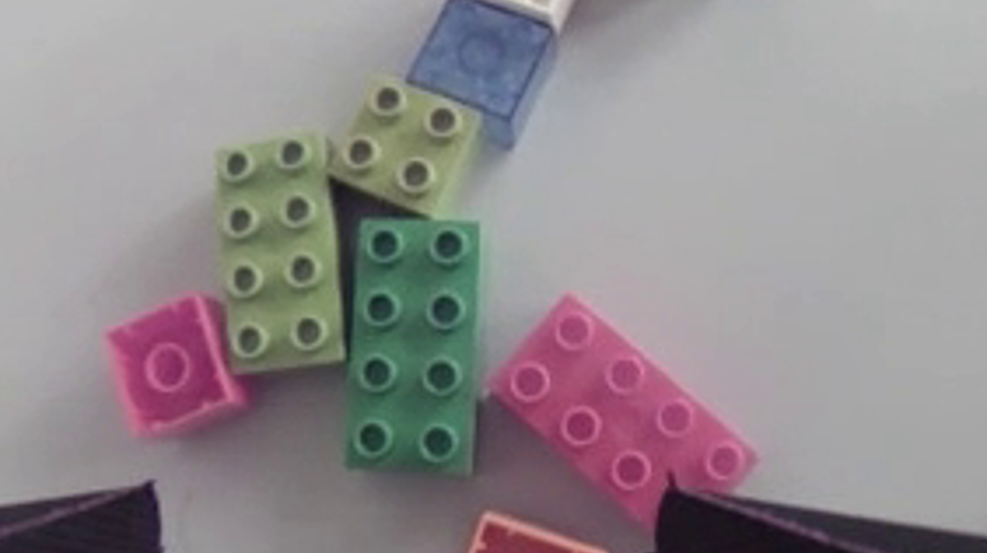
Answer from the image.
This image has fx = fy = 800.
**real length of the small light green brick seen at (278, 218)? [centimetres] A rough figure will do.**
6 centimeters

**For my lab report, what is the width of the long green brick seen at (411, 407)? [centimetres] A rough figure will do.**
3 centimeters

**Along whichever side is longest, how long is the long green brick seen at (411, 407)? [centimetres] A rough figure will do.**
6 centimeters

